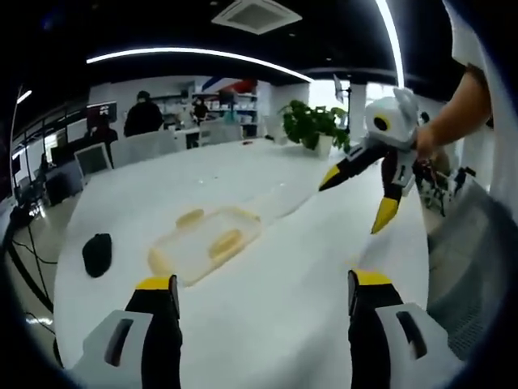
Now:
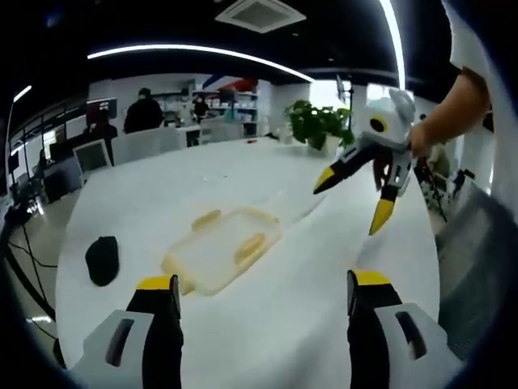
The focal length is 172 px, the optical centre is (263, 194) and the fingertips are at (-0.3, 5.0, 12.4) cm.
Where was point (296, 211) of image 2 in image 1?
[282, 209]
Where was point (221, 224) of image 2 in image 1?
[204, 222]
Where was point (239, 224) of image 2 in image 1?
[223, 222]
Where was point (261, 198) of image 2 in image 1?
[246, 198]
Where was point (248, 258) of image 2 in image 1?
[223, 253]
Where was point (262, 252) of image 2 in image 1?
[239, 248]
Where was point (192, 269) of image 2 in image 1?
[176, 263]
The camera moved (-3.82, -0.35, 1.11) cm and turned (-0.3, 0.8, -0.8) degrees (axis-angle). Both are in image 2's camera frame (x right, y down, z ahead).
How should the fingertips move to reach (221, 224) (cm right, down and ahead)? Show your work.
Match in image 1: (204, 222)
Lens distortion: small
Without the rotation = (204, 222) rotated by (0.3, -0.8, 0.8) degrees = (201, 220)
Parallax in x = 201 - 221 = -20 px
Pixels from centre = 201 - 263 = -62 px
Depth = (focal length × move right - pixels from centre × move ahead) / parallax = (172 × (-3.82) - (-62) × 1.11) / (-20) = (-657.04 - (-68.82)) / (-20) = -588.22 / (-20) = 29.4 cm
Right of the camera ≈ -7.4 cm
Down from the camera ≈ 5.3 cm
Offset = (right, down, depth) - fingertips = (-7.4, 5.3, 29.4) - (-0.3, 5.0, 12.4) = (-7.1, 0.3, 17.0) cm
If I closed now, would that point be between the fingertips? no
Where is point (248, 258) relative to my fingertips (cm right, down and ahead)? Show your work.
Match in image 1: (223, 253)
Lens distortion: small
Without the rotation = (223, 253) rotated by (0.3, -0.8, 0.8) degrees = (220, 252)
Parallax in x = 220 - 248 = -28 px
Pixels from centre = 220 - 263 = -43 px
Depth = (focal length × move right - pixels from centre × move ahead) / parallax = (172 × (-3.82) - (-43) × 1.11) / (-28) = (-657.04 - (-47.73)) / (-28) = -609.31 / (-28) = 21.8 cm
Right of the camera ≈ -2.1 cm
Down from the camera ≈ 8.4 cm
Offset = (right, down, depth) - fingertips = (-2.1, 8.4, 21.8) - (-0.3, 5.0, 12.4) = (-1.8, 3.4, 9.4) cm
If I closed now, would that point be between the fingertips? no
